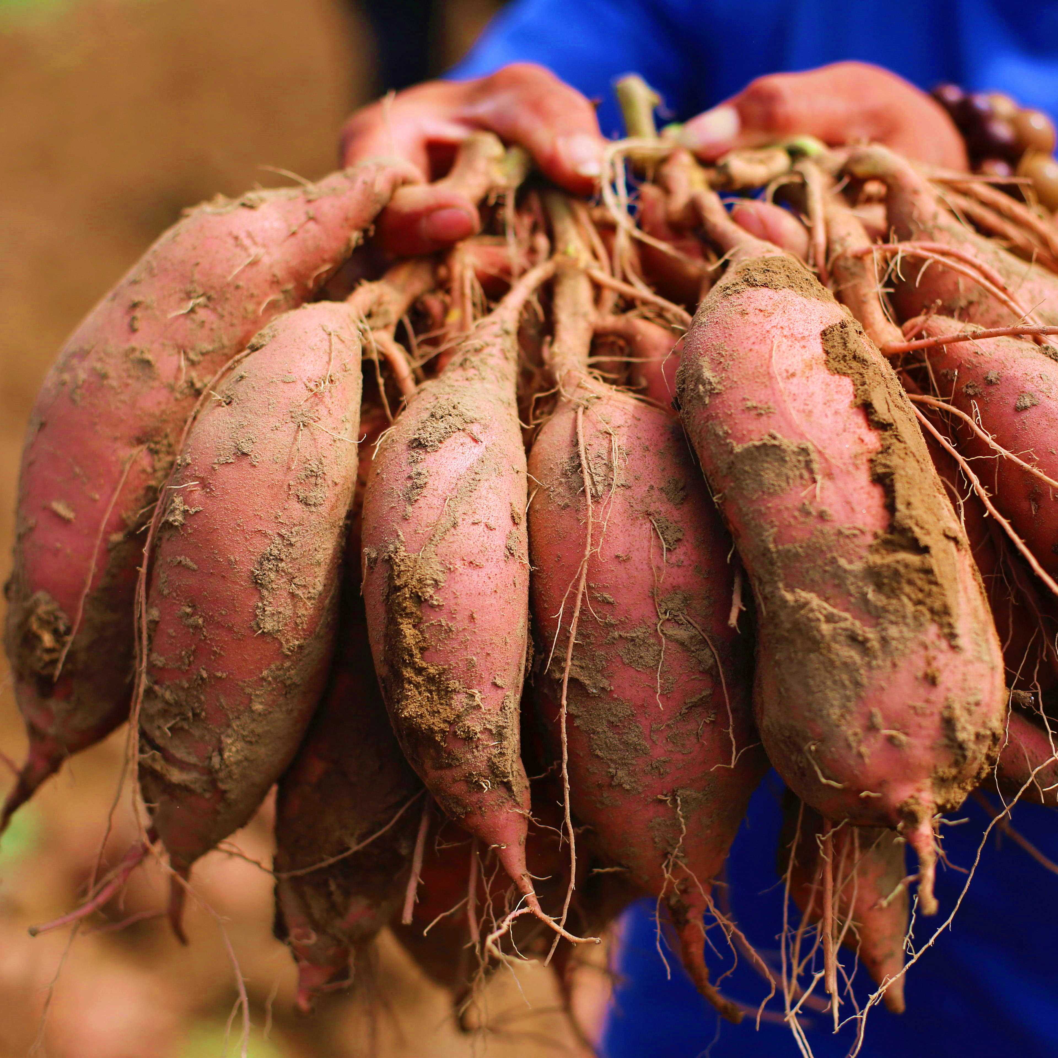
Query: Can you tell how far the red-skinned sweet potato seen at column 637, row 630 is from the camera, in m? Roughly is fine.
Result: About 0.34 metres
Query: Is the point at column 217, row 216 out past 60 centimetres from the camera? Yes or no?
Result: No
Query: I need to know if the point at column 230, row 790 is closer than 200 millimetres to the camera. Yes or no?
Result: No
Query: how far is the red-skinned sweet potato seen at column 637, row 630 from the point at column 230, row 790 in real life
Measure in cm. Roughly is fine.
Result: About 14 centimetres
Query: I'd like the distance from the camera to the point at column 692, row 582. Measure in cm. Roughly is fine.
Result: About 34 centimetres
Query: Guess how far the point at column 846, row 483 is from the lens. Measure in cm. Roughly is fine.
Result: About 32 centimetres
